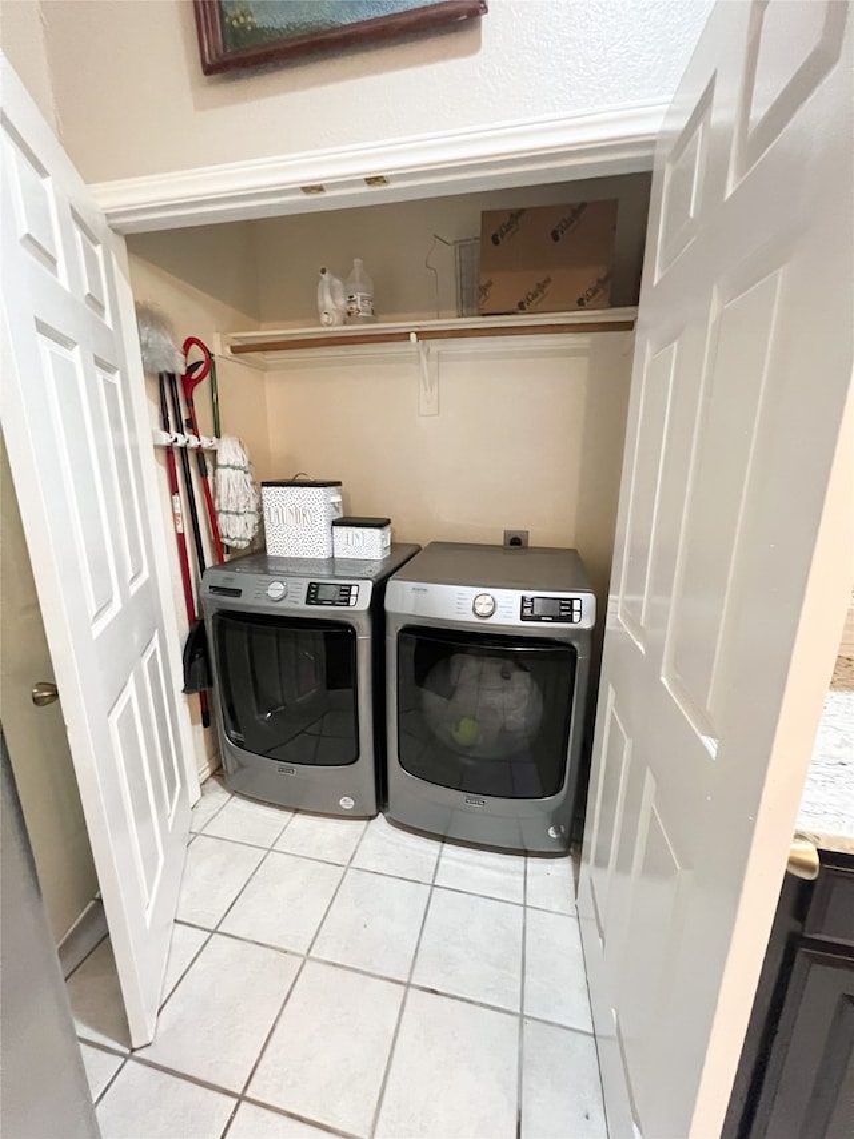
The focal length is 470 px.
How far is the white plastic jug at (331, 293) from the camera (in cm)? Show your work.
Endpoints: (325, 267), (326, 326)
Real span ≈ 24.0 cm
Span in the image = √((326 - 325)² + (326 - 267)²) = 59 px
Depth = focal length · real span / span in the image = 470 · 24.0 / 59 = 191.2 cm
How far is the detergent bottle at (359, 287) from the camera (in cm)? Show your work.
Endpoints: (357, 258), (361, 323)
Real span ≈ 25.8 cm
Span in the image = √((361 - 357)² + (323 - 258)²) = 65 px
Depth = focal length · real span / span in the image = 470 · 25.8 / 65 = 186.6 cm
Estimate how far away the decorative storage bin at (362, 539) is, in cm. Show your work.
Endpoints: (331, 539), (392, 539)
Real span ≈ 23.3 cm
Span in the image = 392 - 331 = 61 px
Depth = focal length · real span / span in the image = 470 · 23.3 / 61 = 179.5 cm
